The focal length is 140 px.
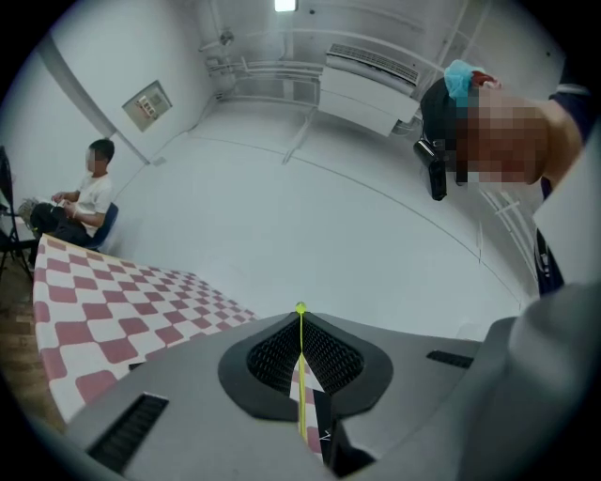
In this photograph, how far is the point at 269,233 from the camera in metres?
1.07

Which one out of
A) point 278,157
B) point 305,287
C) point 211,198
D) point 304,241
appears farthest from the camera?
point 278,157

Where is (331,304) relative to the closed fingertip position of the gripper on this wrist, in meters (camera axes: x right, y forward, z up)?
(0.215, 0.824, -0.395)

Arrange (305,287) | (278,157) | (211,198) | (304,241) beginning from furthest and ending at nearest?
(278,157)
(211,198)
(304,241)
(305,287)

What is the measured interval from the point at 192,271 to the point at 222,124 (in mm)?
1988

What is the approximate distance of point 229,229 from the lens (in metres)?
1.08

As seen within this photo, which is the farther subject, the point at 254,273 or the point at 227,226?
the point at 227,226

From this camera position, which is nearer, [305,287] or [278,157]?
[305,287]

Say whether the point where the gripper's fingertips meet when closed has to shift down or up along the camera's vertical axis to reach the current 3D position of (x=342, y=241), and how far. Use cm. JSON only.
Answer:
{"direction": "up", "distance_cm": 4.8}

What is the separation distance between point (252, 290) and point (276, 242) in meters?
0.39

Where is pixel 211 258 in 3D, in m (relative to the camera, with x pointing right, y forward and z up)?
(-0.703, 1.014, -0.140)

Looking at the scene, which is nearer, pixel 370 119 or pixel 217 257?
pixel 217 257

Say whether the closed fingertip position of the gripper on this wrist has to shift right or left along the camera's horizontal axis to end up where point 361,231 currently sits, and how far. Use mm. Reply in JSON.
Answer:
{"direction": "right", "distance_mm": 480}

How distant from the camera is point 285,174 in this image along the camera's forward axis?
4.039 ft

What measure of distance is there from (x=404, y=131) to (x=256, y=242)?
1913 mm

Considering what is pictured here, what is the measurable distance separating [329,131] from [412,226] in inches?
56.55

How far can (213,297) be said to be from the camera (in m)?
0.79

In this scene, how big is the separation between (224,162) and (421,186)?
86.04 inches

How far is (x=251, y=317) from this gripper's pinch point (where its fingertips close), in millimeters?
886

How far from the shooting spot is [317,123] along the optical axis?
1.52m

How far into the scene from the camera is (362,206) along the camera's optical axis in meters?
1.15

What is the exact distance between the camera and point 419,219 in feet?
3.71

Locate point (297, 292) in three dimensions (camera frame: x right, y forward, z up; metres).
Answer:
(-0.022, 0.956, -0.361)

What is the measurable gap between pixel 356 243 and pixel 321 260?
0.31m

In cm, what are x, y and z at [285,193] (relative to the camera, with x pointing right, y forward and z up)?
(-13.1, 117.0, 40.5)

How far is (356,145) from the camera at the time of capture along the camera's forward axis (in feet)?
4.60

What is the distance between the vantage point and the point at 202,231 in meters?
1.07
